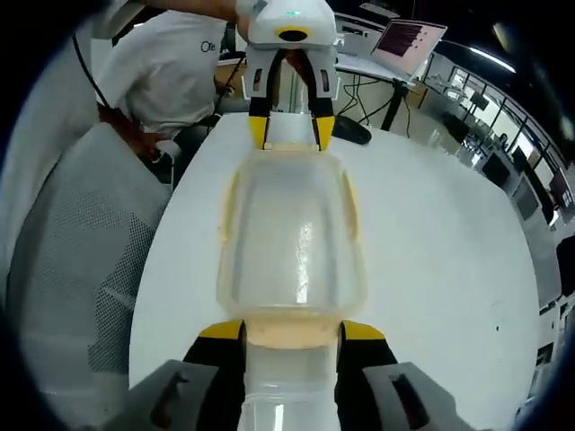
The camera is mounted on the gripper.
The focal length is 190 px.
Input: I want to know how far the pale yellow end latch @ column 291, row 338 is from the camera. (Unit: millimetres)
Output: about 107 millimetres
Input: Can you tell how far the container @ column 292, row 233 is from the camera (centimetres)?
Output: about 19.4 centimetres
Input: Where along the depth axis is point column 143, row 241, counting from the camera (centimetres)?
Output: about 20.5 centimetres
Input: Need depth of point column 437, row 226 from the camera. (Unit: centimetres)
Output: about 25.0 centimetres
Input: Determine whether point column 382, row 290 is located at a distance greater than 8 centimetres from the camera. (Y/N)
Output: Y
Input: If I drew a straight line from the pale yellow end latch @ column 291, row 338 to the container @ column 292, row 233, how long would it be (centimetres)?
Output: about 10.9 centimetres
